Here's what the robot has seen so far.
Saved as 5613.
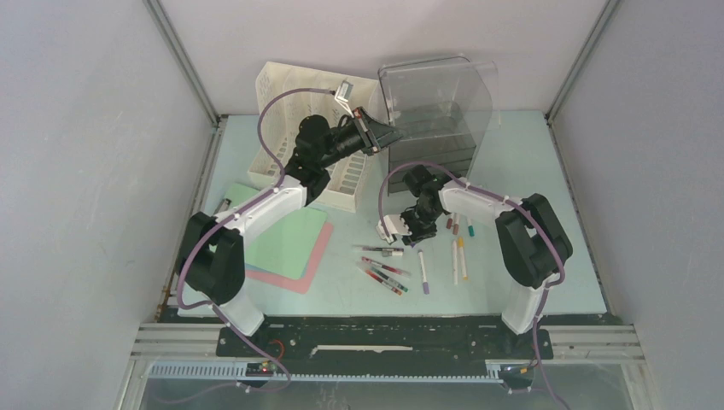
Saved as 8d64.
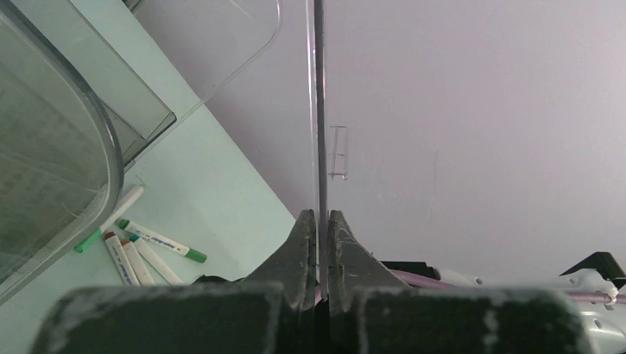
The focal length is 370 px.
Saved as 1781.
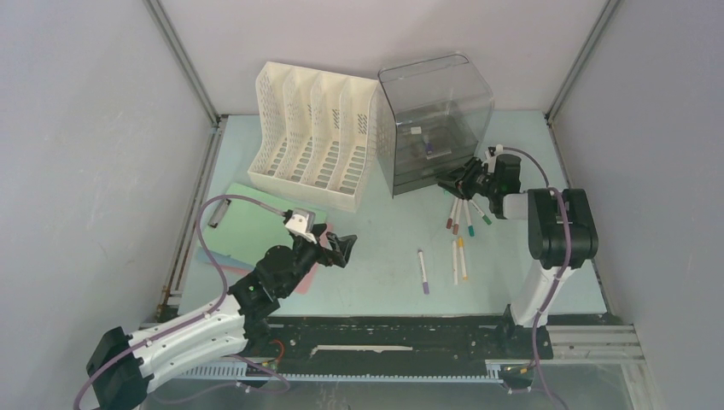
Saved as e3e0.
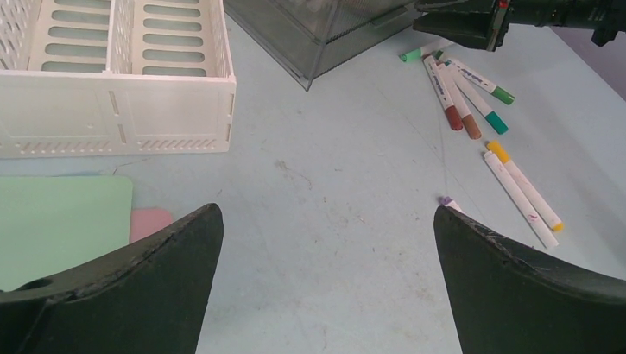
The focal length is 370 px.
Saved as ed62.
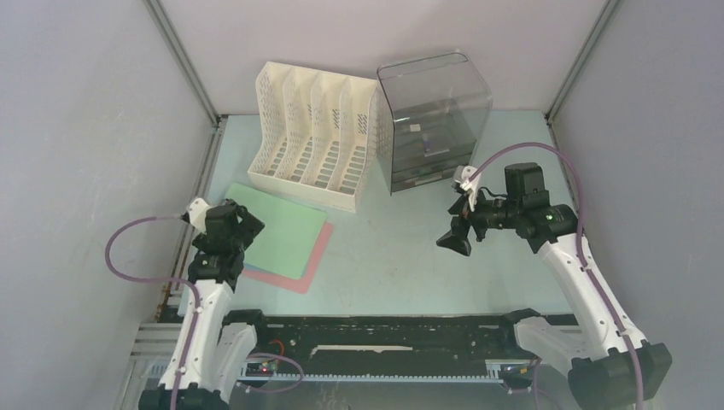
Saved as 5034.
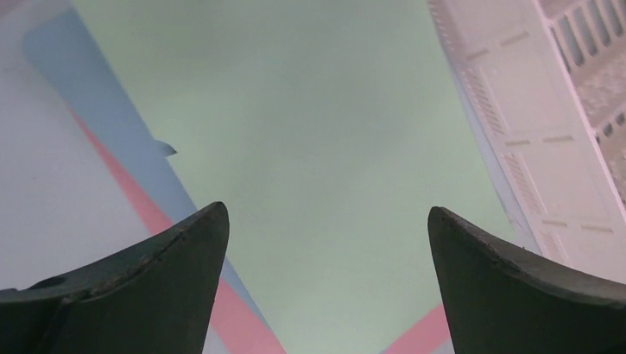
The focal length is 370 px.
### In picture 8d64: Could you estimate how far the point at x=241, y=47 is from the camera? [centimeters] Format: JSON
{"result_cm": 70}

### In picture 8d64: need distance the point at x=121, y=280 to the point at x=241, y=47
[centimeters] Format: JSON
{"result_cm": 46}

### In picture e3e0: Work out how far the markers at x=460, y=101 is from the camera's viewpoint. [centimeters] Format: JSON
{"result_cm": 45}

